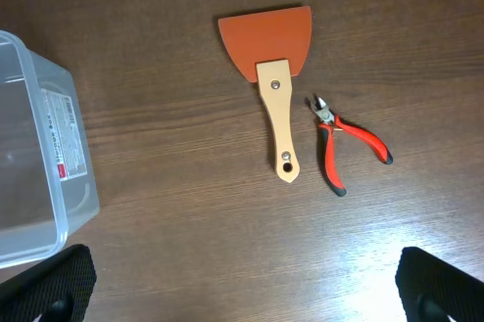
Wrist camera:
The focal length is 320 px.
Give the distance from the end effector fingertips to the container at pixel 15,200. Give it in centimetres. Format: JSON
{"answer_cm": 36.0}
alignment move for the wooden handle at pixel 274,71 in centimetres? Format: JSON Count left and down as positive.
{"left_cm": -3.3, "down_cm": -0.2}
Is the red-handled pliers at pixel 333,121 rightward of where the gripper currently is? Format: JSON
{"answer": true}
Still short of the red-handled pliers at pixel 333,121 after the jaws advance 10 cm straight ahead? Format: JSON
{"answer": true}
